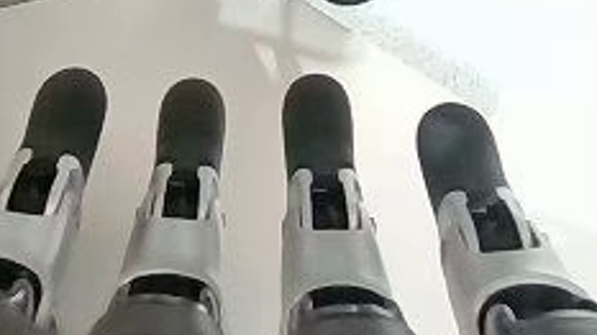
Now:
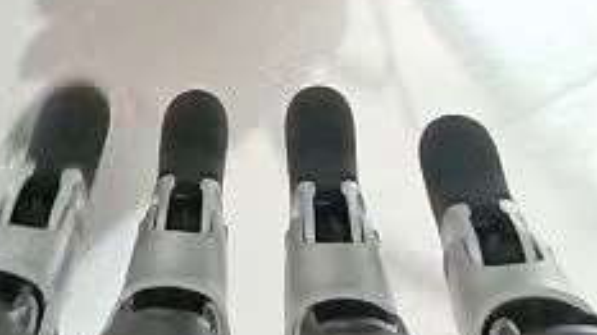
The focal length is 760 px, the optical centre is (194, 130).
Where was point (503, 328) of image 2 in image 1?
on the gripper
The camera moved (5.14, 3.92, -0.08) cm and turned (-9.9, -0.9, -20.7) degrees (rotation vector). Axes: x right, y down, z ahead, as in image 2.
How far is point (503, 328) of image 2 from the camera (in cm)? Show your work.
In image 1: it moves with the camera, so can't triangulate
Estimated depth ≈ 8.8 cm
